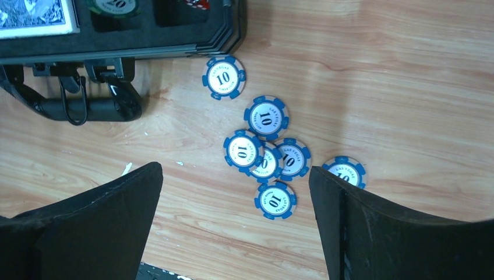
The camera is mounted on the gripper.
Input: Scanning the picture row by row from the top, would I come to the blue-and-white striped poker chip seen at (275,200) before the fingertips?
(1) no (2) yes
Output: 1
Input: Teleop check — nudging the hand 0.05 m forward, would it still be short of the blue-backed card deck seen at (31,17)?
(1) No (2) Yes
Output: 2
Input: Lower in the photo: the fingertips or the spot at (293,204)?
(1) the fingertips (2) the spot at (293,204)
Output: 2
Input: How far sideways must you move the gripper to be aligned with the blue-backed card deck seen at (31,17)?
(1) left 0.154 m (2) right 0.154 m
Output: 1
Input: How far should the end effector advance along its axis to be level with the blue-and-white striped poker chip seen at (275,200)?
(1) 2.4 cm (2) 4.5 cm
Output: 1
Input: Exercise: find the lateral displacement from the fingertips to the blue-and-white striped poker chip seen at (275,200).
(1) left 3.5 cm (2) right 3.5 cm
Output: 2
